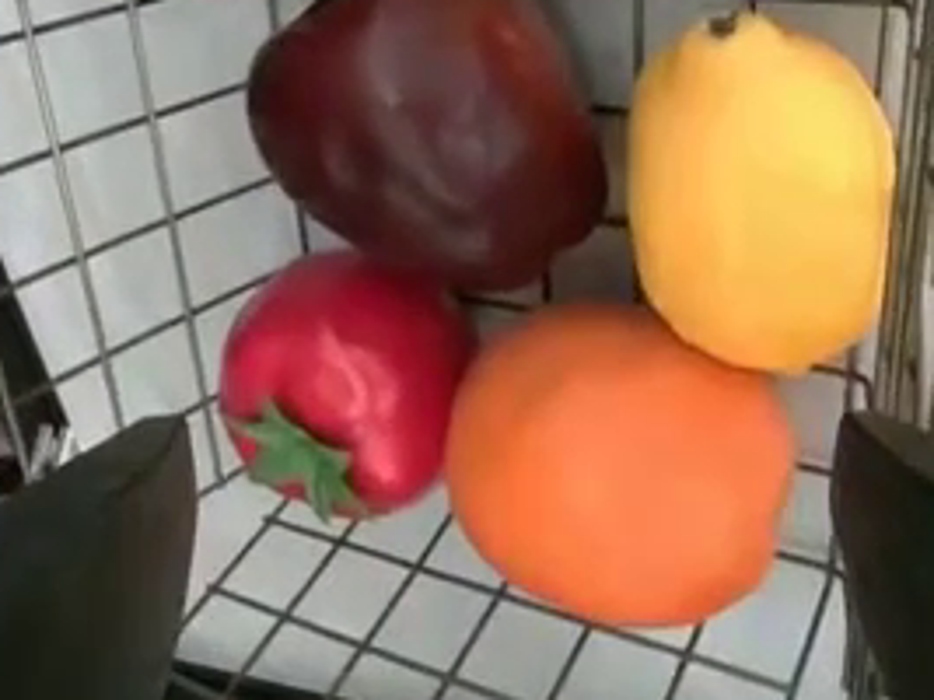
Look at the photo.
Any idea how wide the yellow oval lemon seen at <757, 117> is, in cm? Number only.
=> 4.7
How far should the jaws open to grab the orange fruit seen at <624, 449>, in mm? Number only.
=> 70
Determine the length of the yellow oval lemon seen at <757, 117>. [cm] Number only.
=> 6.6
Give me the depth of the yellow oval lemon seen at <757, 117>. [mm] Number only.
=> 202
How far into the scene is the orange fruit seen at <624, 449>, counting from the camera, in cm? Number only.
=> 22.9
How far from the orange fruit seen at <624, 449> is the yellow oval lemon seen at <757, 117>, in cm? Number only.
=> 7.1
